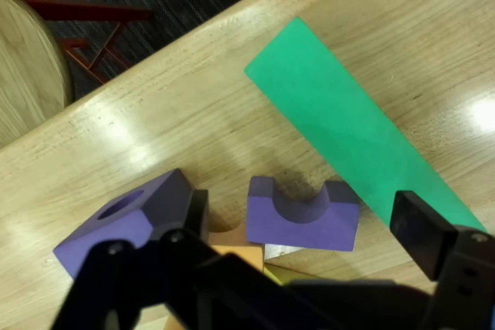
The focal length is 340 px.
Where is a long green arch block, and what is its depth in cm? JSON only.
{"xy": [348, 119], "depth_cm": 16.9}
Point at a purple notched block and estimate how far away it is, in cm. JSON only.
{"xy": [311, 228], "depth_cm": 23.3}
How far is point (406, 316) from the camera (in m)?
0.082
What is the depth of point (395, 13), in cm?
21.8
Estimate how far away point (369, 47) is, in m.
0.227
